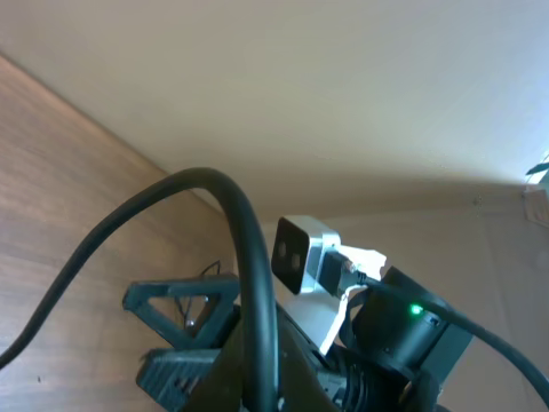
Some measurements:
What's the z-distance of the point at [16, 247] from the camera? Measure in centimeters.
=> 43 cm
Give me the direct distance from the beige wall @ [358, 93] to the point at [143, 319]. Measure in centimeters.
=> 43 cm
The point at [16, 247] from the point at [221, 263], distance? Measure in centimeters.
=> 56 cm
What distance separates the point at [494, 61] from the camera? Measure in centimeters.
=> 48 cm
